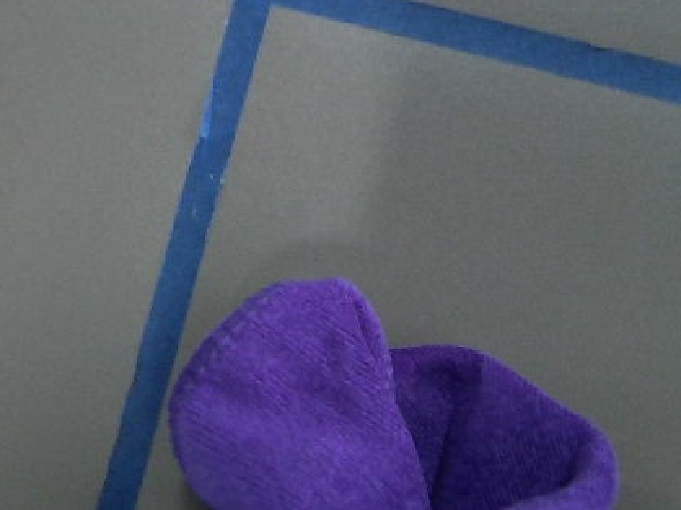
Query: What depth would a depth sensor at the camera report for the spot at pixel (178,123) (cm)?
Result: approximately 20.1 centimetres
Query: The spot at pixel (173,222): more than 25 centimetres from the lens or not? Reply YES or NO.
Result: NO
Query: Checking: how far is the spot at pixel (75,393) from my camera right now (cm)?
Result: approximately 20.0 centimetres
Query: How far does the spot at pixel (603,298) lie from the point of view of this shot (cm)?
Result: approximately 19.8 centimetres
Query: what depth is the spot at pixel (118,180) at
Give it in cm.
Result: approximately 20.1 centimetres
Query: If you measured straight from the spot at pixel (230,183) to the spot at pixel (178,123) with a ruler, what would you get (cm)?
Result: approximately 2.1 centimetres
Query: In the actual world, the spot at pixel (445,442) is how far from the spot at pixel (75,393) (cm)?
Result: approximately 9.8 centimetres
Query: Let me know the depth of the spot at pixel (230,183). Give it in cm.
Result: approximately 20.0 centimetres
